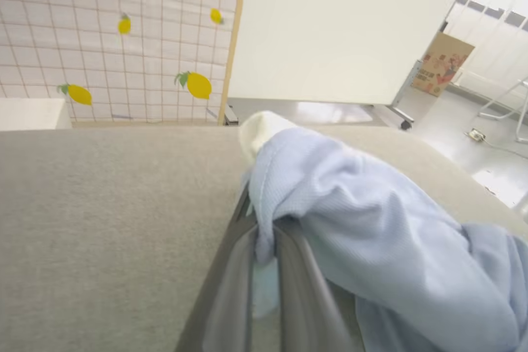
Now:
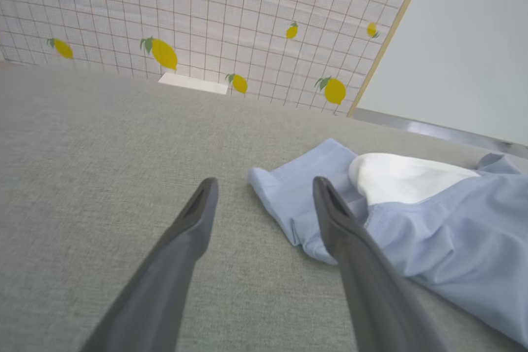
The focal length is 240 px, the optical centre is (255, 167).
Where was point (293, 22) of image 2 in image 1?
[123, 15]
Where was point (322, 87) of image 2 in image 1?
[183, 84]
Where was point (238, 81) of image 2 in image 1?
[76, 91]
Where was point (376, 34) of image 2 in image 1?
[222, 21]
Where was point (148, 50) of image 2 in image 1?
out of view
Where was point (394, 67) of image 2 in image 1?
[256, 52]
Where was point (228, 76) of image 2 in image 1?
[61, 88]
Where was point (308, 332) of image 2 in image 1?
out of view
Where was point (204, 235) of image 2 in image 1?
moved
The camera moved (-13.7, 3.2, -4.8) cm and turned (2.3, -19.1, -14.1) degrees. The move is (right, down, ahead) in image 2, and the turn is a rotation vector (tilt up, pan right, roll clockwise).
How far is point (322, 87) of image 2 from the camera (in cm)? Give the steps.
In image 1: (183, 84)
Lens distortion: small
Corrected for the turn = (183, 84) rotated by (-2.3, 19.1, 14.1) degrees = (285, 92)
Shift in x = 285 - 322 = -37 px
Pixels from centre = 285 - 255 = 30 px
Depth = (focal length * move right - pixels from centre * move ahead) / shift = (240 * (-13.7) - 30 * (-4.8)) / (-37) = (-3288 - (-144)) / (-37) = -3144 / (-37) = 85.0 cm
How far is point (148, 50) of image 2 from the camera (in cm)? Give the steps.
In image 1: out of view, so can't triangulate
Estimated depth ≈ 77.7 cm
